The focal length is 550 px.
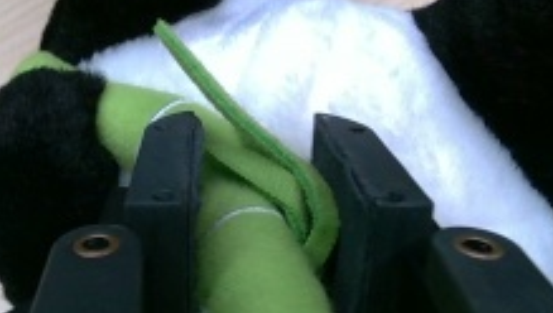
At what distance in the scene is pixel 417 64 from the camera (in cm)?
13.8

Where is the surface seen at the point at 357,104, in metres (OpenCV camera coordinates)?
(0.017, -0.012, 0.124)

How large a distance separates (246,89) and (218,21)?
25 mm

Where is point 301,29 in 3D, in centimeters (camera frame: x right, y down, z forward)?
(0.6, -3.3, 14.1)

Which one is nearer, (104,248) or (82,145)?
(104,248)

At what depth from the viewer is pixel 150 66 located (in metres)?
0.141

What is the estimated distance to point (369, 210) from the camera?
82 millimetres

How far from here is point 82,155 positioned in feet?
0.387

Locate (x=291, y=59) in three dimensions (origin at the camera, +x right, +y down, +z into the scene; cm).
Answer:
(0.3, -2.5, 13.9)

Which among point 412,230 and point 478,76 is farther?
point 478,76

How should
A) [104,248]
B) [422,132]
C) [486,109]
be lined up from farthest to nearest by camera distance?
[486,109] → [422,132] → [104,248]

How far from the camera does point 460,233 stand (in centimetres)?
7.8

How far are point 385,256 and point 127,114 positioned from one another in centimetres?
6.1

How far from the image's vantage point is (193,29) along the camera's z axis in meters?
0.148

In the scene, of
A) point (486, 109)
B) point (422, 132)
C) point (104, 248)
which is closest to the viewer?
point (104, 248)

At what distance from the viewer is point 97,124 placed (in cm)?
12.0

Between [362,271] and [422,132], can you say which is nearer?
[362,271]

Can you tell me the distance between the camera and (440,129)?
0.116 m

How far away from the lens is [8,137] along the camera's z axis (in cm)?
11.9

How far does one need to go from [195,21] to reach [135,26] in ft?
0.055

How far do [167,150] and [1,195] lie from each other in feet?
0.191

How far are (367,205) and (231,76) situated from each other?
0.067 metres

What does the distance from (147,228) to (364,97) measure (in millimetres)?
66
